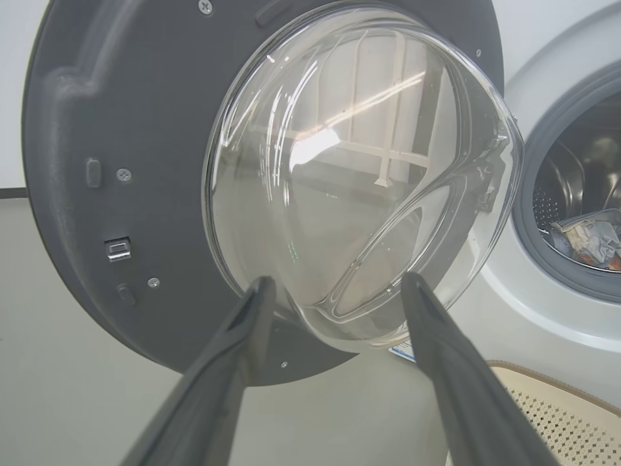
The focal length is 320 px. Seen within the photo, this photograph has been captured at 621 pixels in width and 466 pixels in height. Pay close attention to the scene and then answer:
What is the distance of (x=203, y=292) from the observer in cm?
24.1

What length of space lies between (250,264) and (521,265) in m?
0.436

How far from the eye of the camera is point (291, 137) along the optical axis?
0.198 meters

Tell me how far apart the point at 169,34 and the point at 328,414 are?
0.602 metres

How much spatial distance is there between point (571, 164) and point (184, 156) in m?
0.755

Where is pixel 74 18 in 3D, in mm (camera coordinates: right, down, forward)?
(-109, -99, 149)

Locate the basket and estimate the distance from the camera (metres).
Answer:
(579,408), 0.445 metres

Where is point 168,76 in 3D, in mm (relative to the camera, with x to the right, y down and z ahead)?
(-75, -83, 172)

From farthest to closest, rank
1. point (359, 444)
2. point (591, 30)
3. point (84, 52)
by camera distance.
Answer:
point (359, 444) → point (591, 30) → point (84, 52)

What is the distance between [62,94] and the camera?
15.7 cm

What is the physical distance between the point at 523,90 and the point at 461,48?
166 mm

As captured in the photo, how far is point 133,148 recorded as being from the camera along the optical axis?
7.04 inches

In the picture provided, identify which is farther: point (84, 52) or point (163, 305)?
point (163, 305)

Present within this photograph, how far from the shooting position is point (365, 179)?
8.80 inches

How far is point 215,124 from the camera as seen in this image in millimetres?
194

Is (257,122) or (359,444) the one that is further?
(359,444)

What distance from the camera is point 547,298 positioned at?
455 millimetres

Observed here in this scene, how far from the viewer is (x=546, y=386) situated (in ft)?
1.539

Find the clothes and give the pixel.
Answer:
(593, 239)
